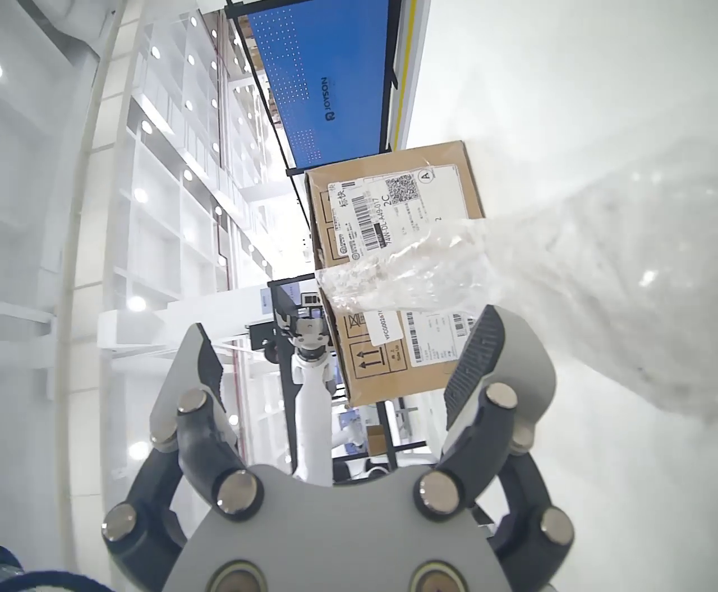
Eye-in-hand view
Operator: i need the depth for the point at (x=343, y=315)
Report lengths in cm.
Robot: ~24.7 centimetres
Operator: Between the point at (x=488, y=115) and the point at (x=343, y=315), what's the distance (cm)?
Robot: ~20.7 centimetres
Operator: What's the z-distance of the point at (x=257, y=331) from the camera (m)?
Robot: ~3.939 metres
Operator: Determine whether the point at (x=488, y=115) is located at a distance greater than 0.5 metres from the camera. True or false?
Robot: false
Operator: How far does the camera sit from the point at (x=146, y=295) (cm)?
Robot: ~393.2 centimetres
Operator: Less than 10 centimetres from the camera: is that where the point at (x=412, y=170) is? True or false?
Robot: false
